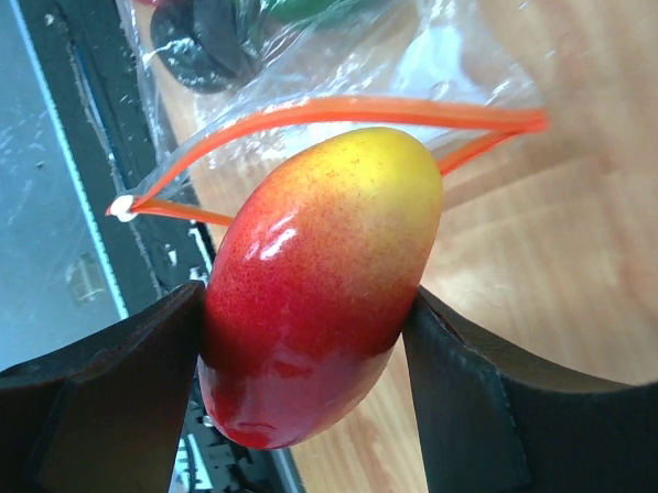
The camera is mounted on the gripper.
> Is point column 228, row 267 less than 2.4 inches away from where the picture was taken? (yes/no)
no
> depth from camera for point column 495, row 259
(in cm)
24.6 centimetres
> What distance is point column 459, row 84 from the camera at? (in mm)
225 millimetres
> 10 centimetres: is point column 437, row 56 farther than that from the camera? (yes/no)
yes
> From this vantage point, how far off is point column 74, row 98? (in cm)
39.2 centimetres
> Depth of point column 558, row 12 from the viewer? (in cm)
21.4 centimetres
